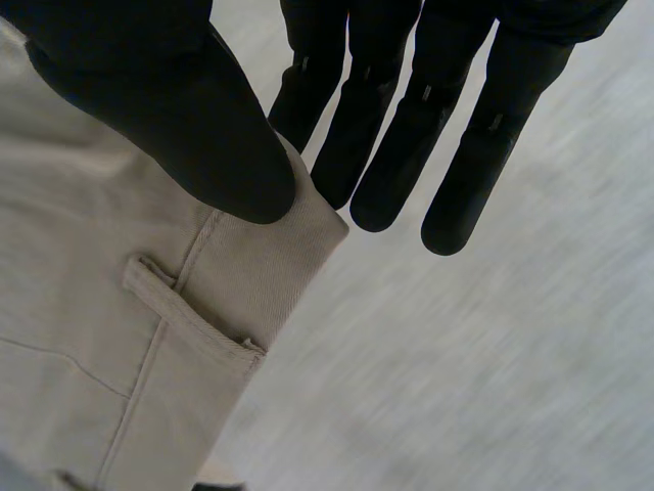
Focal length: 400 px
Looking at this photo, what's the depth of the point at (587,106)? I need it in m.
0.528 m
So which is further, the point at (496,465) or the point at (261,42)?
the point at (261,42)
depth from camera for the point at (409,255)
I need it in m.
0.528 m
